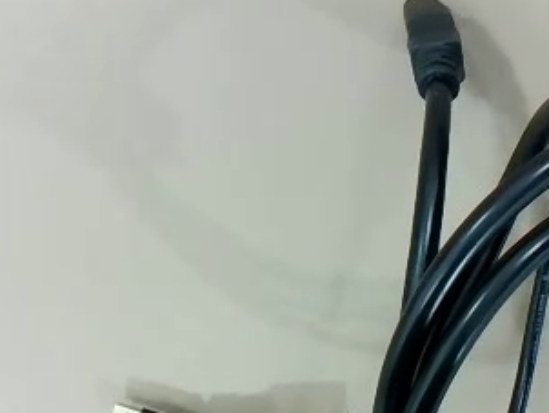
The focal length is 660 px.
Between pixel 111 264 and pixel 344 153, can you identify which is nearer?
pixel 344 153

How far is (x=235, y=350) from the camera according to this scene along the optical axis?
0.270 metres

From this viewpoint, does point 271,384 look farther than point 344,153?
Yes

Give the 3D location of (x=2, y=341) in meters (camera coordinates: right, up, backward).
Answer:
(-0.129, -0.058, -0.287)

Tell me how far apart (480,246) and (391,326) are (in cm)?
14.2

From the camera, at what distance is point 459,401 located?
26.3 centimetres

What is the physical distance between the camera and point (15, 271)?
0.903 ft

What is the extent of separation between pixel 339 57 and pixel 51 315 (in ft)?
0.537

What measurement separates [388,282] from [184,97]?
0.346ft

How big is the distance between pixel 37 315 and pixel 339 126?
0.511 feet

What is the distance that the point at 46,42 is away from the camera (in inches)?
9.62

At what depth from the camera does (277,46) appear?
233 millimetres

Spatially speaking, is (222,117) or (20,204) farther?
(20,204)

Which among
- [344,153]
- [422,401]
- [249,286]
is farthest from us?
[249,286]

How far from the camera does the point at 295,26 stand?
9.06 inches

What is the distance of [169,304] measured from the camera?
0.269m

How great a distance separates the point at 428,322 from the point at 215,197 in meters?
0.141

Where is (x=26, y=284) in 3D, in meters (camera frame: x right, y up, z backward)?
(-0.110, -0.031, -0.276)

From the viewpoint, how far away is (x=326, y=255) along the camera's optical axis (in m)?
0.252

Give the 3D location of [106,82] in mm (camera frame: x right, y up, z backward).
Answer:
(-65, 48, -246)

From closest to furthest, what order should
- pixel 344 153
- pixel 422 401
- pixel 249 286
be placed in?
pixel 422 401 → pixel 344 153 → pixel 249 286

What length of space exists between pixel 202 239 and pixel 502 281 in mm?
154

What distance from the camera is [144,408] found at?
28.5cm
